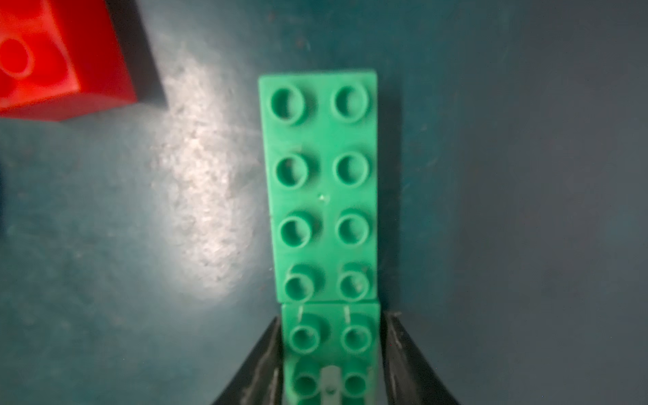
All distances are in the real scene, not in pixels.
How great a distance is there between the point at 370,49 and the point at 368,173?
0.150ft

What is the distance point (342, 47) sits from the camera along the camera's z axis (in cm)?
8.4

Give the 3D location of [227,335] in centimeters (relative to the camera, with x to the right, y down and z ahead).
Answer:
(-4.5, 5.8, 10.7)

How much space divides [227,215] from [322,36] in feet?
0.24

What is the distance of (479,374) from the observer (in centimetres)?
11.2

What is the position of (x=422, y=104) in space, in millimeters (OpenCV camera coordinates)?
(38, -35, 88)

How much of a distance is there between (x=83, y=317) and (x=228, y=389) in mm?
93

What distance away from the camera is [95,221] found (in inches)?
3.77

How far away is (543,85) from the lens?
3.43 inches

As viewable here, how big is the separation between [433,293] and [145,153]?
13.3 centimetres

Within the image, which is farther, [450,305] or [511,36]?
[450,305]

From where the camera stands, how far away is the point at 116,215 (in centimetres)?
9.5

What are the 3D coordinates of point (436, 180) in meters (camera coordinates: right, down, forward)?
(0.046, -0.008, 0.094)

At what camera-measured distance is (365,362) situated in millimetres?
88

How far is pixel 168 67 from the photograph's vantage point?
0.09 meters

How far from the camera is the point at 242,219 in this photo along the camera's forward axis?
0.10 metres

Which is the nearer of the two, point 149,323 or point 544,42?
point 544,42

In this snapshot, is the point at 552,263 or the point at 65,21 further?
the point at 552,263

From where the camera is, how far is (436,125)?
0.294 ft

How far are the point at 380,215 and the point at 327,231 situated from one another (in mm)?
28
